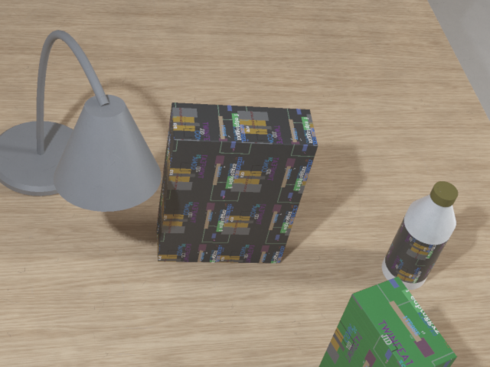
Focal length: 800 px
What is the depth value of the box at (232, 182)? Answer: 0.906m
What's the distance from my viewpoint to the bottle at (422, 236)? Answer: 0.963m
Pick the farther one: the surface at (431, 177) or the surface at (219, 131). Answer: the surface at (431, 177)
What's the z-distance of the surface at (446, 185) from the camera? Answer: 0.947m
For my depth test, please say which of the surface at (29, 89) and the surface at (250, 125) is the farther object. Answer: the surface at (29, 89)
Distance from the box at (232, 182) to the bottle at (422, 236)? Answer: 0.244m
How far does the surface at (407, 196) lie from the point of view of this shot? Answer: 1.153m
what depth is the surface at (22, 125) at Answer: 1.102m
